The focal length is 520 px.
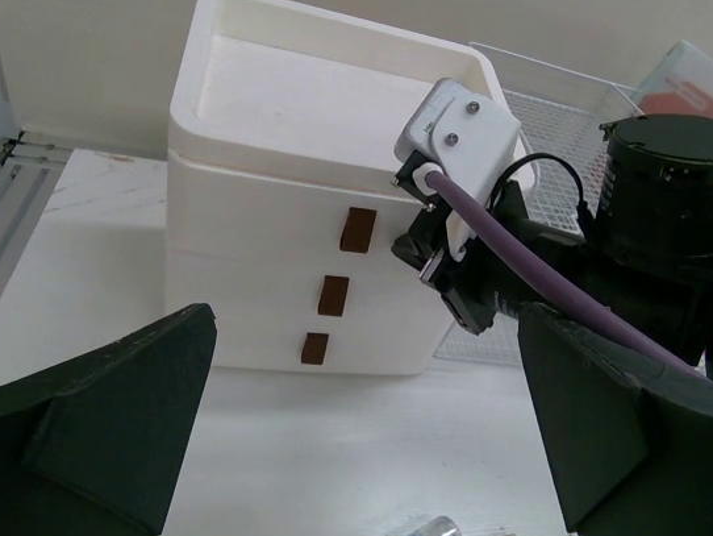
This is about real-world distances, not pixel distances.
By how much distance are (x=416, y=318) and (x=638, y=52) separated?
1.662ft

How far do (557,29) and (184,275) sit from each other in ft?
1.804

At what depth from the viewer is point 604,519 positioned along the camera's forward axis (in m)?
0.093

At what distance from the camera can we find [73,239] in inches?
22.32

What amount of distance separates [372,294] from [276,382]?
14.2 centimetres

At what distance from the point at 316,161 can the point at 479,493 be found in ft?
1.124

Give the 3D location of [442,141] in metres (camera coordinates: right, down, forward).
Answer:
(0.038, -0.056, 0.226)

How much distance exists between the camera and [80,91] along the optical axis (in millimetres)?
661

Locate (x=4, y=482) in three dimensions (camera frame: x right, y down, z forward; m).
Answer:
(-0.047, 0.029, 0.072)

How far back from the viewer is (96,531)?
0.307 ft

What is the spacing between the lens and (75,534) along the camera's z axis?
0.088 meters

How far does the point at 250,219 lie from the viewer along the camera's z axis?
37.0cm

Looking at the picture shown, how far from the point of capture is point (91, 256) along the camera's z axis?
1.824ft

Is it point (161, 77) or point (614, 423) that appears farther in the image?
point (161, 77)

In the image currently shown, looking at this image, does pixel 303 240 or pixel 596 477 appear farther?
pixel 303 240

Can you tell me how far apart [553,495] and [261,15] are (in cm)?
51.8

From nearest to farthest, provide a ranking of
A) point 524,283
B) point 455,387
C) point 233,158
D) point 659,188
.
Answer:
point 659,188 → point 524,283 → point 233,158 → point 455,387

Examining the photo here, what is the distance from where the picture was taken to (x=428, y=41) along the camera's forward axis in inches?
18.61

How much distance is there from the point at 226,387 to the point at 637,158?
1.328 feet

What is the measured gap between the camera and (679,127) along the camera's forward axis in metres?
0.205

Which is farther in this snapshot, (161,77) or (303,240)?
(161,77)

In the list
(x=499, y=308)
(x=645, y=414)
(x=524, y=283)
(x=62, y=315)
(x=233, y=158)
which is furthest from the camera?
(x=62, y=315)

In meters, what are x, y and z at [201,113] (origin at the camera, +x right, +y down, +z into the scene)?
(-0.106, -0.106, 0.356)
